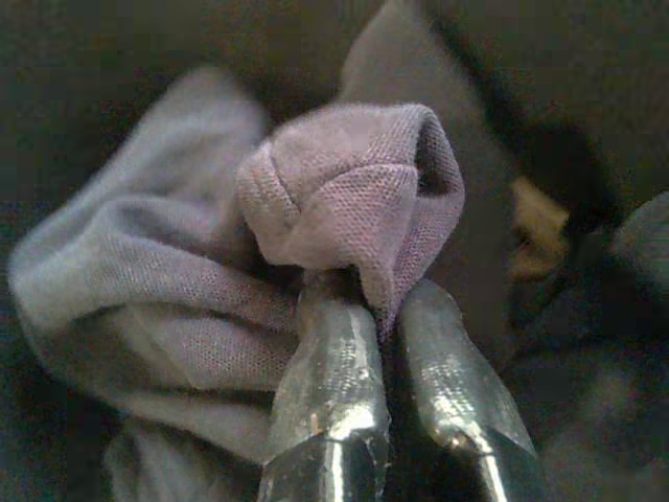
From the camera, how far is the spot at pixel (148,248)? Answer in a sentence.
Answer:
The z-distance from the camera to the spot at pixel (148,248) is 9.8cm.
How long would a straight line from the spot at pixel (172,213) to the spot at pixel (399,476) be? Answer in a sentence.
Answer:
Taking depth into account, the spot at pixel (172,213) and the spot at pixel (399,476) are 7.9cm apart.
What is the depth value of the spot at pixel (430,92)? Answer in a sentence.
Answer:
In this image, the depth of the spot at pixel (430,92) is roughly 10.9cm.
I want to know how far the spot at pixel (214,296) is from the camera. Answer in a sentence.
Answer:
The distance between the lens and the spot at pixel (214,296) is 9.5cm.
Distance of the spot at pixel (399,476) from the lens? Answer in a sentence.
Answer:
In camera coordinates, the spot at pixel (399,476) has a depth of 6.1cm.
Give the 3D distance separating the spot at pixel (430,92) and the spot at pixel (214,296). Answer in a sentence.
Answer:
Measured in 3D, the distance from the spot at pixel (430,92) to the spot at pixel (214,296) is 7.3cm.
